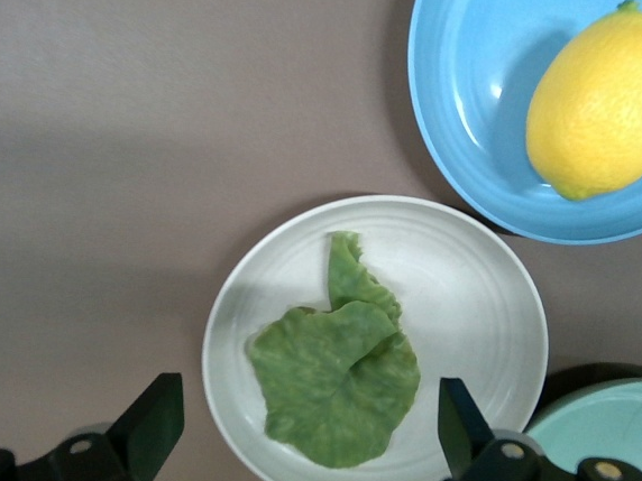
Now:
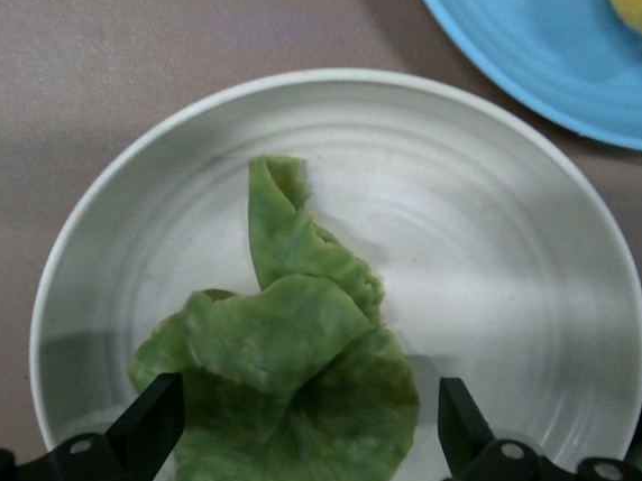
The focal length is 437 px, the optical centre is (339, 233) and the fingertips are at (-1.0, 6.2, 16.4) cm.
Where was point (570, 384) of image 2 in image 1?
[508, 367]
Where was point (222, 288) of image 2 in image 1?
[307, 306]
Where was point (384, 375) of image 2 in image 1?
[400, 359]
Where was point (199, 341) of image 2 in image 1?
[293, 337]
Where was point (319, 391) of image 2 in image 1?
[362, 367]
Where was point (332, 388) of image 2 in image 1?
[370, 365]
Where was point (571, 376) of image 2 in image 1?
[509, 363]
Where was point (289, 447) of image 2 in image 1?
[343, 400]
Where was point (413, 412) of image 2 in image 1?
[416, 382]
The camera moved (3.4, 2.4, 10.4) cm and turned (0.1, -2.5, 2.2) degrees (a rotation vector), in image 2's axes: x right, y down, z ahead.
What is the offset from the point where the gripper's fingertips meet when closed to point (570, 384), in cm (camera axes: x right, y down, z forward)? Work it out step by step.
Same point in image 1: (508, 367)
Lens distortion: small, but the shift is too small to rely on once the turn is undone
Depth ≈ 15.2 cm
Right of the camera ≈ 8.2 cm
Down from the camera ≈ 5.3 cm
From the fingertips = (right, down, depth) - fingertips = (8.2, 5.3, 15.2) - (-1.0, 6.2, 16.4) = (9.2, -0.9, -1.2) cm
Between the fingers? no
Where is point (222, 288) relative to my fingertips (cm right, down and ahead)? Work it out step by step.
Same point in image 1: (307, 306)
Lens distortion: small
Without the rotation = (307, 306) rotated by (-0.1, 2.5, -2.2) degrees = (329, 307)
Parallax in x = 329 - 222 = 107 px
Pixels from centre = 329 - 339 = -10 px
Depth = (focal length × move right - pixels from centre × move ahead) / parallax = (437 × 3.4 - (-10) × 10.4) / 107 = (1485.8 - (-104)) / 107 = 1589.8 / 107 = 14.9 cm
Right of the camera = (x - centre x) × depth / focal length = (222 - 339) × 14.9 / 437 = -4.0 cm
Down from the camera = (y - centre y) × depth / focal length = (288 - 233) × 14.9 / 437 = 1.9 cm
From the fingertips = (right, down, depth) - fingertips = (-4.0, 1.9, 14.9) - (-1.0, 6.2, 16.4) = (-3.0, -4.3, -1.5) cm
Between the fingers? no
